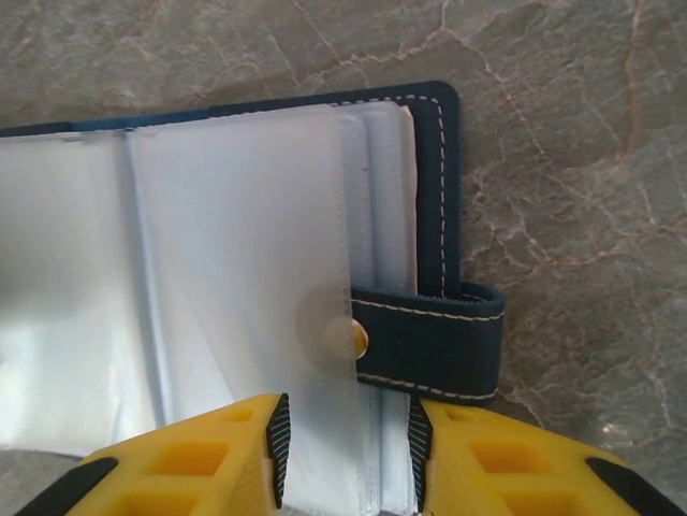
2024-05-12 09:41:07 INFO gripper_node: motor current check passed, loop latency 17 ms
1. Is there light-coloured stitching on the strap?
Yes, light stitching runs along the edges of the strap.
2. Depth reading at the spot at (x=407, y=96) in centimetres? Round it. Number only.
8
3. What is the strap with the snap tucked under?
The end of the strap is tucked under a clear plastic sleeve.
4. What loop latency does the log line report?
The log line reports a loop latency of 17 ms.
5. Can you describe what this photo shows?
An open dark blue wallet or card holder with clear plastic sleeves lies on a grey-brown, stone-patterned surface. A strap with a gold-coloured snap is folded in at its right side. Two yellow gripper fingers with black ridged pads reach in from the bottom of the view.
